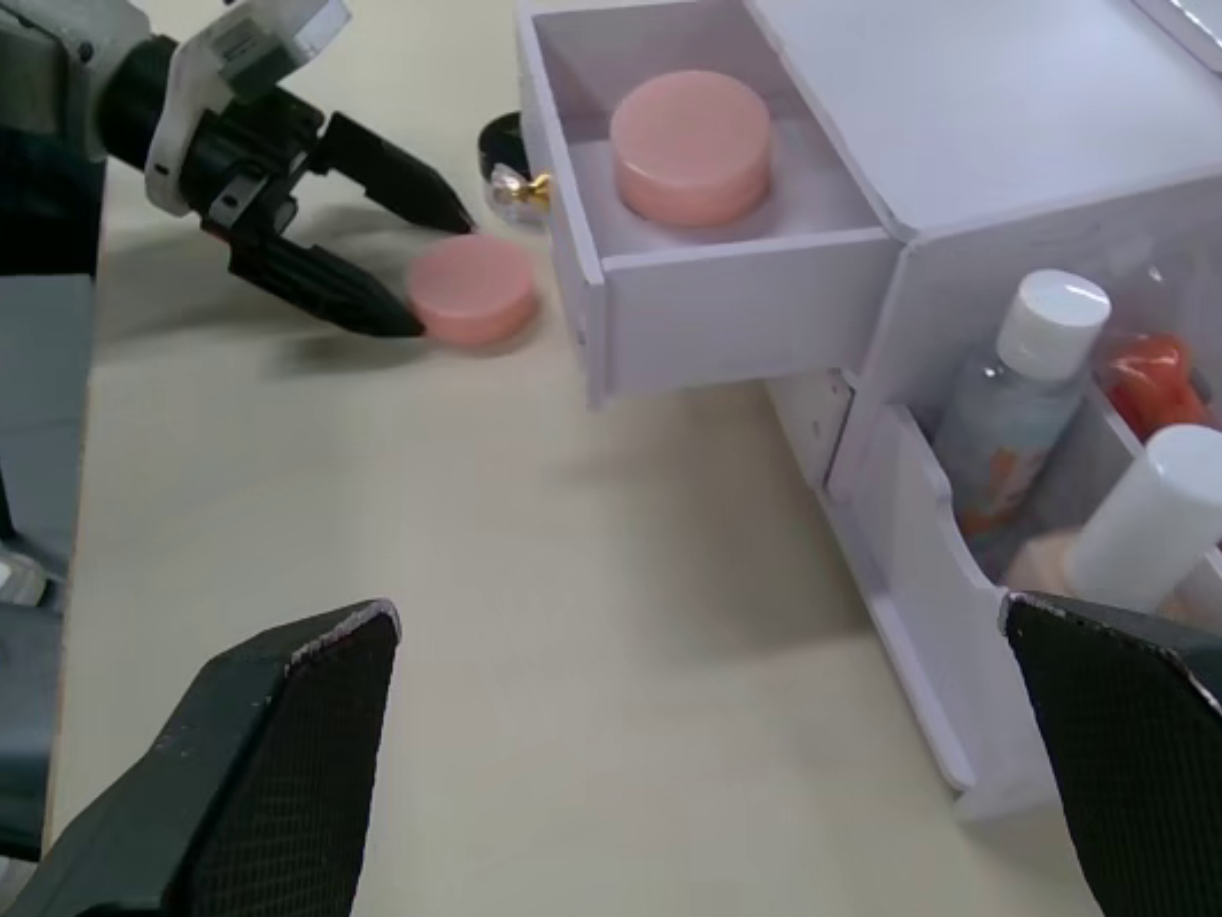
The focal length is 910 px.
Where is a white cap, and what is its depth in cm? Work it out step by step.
Location: (1186, 492)
Opposite edges: (1114, 487), (1204, 555)
Span in pixels = √((1204 − 1114)² + (555 − 487)²) = 113 px
Physical span ≈ 2.4 cm
Distance from the camera = focal length × physical span / span in pixels = 910 × 2.4 / 113 = 19.3 cm
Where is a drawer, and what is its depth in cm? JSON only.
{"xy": [763, 297], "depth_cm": 24.4}
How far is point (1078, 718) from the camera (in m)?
0.089
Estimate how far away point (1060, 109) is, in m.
0.259
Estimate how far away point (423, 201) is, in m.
0.407
